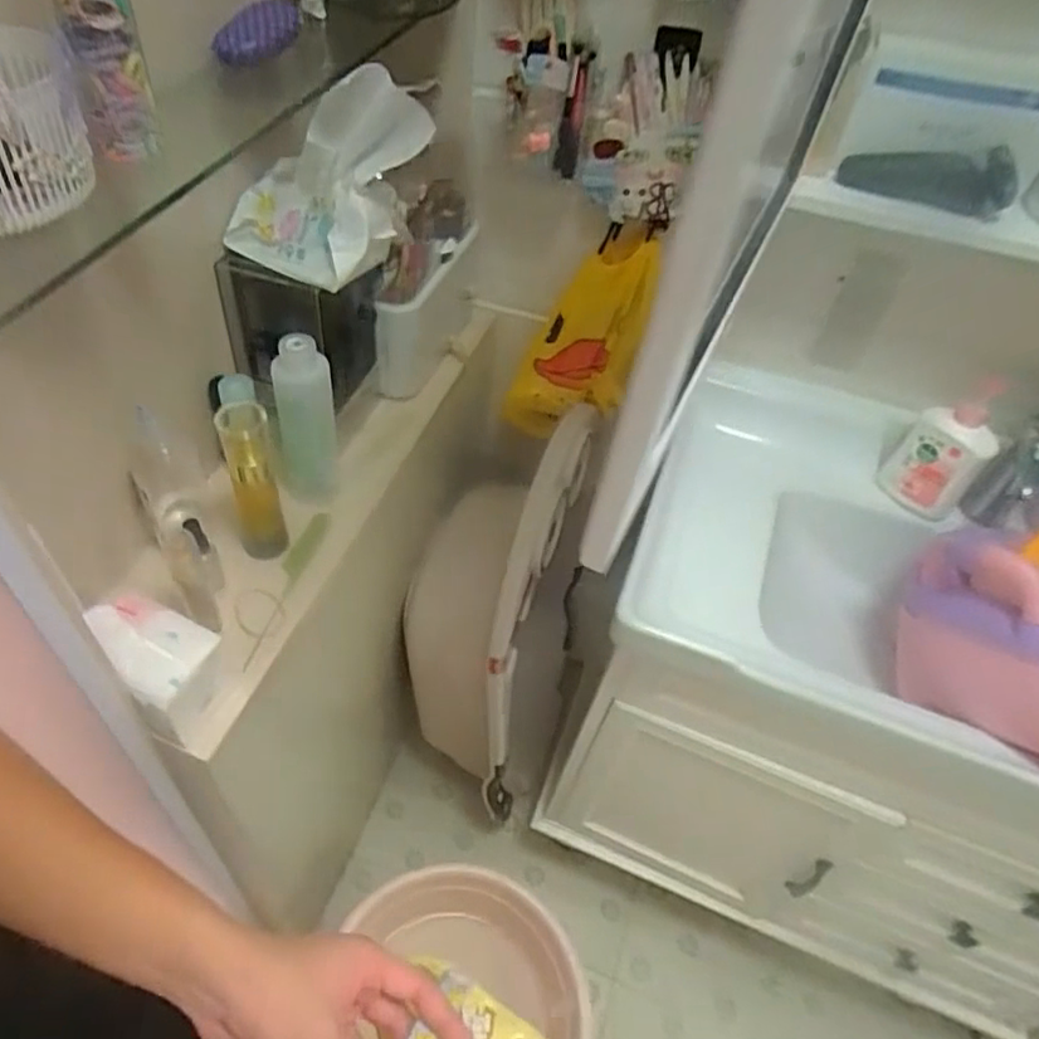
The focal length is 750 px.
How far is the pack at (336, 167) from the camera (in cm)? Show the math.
Endpoints: (416, 98), (274, 273)
Real size ≈ 21.5 cm
Size in pixels = sqrt((416 - 274)^2 + (273 - 98)^2) = 225 px
Distance = focal length * real size / size in pixels = 750 * 21.5 / 225 = 71.7 cm
